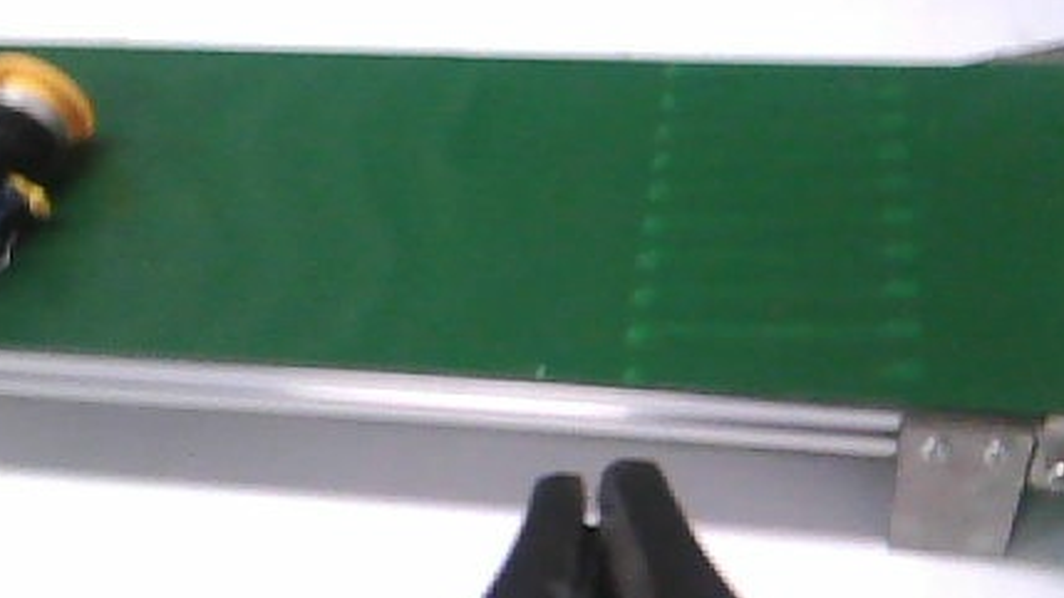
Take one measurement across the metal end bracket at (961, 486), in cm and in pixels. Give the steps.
Actual size ~ 3.2 cm
Edges: (897, 480), (1020, 493)
Apparent size = sqrt((1020 - 897)**2 + (493 - 480)**2) = 124 px
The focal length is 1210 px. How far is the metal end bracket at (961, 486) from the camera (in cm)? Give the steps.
Depth = focal length * actual size / apparent size = 1210 * 3.2 / 124 = 31.2 cm
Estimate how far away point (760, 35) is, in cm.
52.9
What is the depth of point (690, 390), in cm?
32.5
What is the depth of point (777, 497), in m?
0.38
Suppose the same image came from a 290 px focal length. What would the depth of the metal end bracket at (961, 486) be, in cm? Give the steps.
Depth = focal length * actual size / apparent size = 290 * 3.2 / 124 = 7.5 cm
